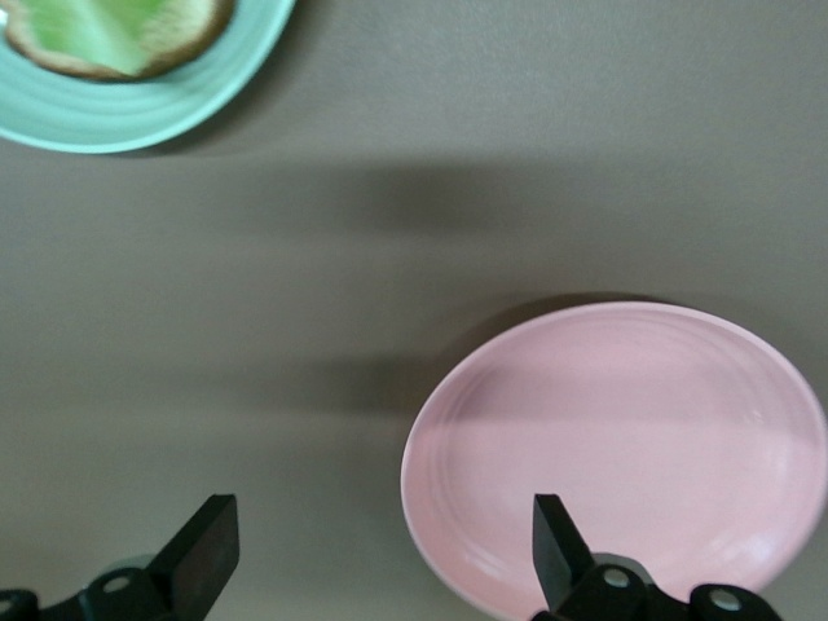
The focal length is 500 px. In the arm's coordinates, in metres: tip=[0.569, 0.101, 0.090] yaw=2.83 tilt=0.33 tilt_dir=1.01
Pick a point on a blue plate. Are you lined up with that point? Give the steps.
Blue plate: pixel (49, 110)
Where the gripper would land: (413, 364)
Offset right in the picture ≈ -0.147 m
Offset up in the picture ≈ 0.122 m
Picture right, in the arm's axes = (cos(yaw), sin(yaw)) = (cos(2.83), sin(2.83)) = (-0.952, 0.307)
Picture up, in the arm's axes = (-sin(yaw), cos(yaw)) = (-0.307, -0.952)
Move = offset right * picture right + offset up * picture up = -0.147 * (-0.952, 0.307) + 0.122 * (-0.307, -0.952) = (0.102, -0.161) m
Goal = tip + move = (0.569, 0.101) + (0.102, -0.161) = (0.671, -0.060) m
Distance to move = sqrt(0.102^2 + (-0.161)^2) = 0.191 m
Lined up (within 0.02 m)? 0.191 >= 0.02, so no
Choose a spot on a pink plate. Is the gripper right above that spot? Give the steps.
Pink plate: pixel (674, 430)
Where the gripper would land: (413, 364)
Offset right in the picture ≈ 0.132 m
Offset up in the picture ≈ -0.032 m
Picture right, in the arm's axes = (cos(yaw), sin(yaw)) = (cos(2.83), sin(2.83)) = (-0.952, 0.307)
Picture up, in the arm's axes = (-sin(yaw), cos(yaw)) = (-0.307, -0.952)
Move = offset right * picture right + offset up * picture up = 0.132 * (-0.952, 0.307) + (-0.032) * (-0.307, -0.952) = (-0.116, 0.071) m
Goal = tip + move = (0.569, 0.101) + (-0.116, 0.071) = (0.453, 0.172) m
Distance to move = sqrt((-0.116)^2 + 0.071^2) = 0.136 m
Lined up (within 0.02 m)? 0.136 >= 0.02, so no
